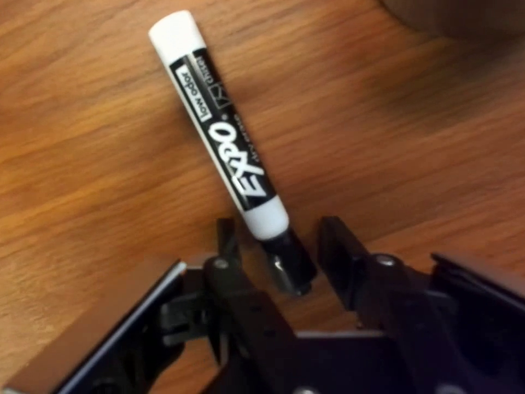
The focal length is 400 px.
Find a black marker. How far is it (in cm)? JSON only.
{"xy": [235, 158], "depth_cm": 15.5}
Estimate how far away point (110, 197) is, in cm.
18.1
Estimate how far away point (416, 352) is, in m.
0.083
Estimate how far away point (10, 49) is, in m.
0.173
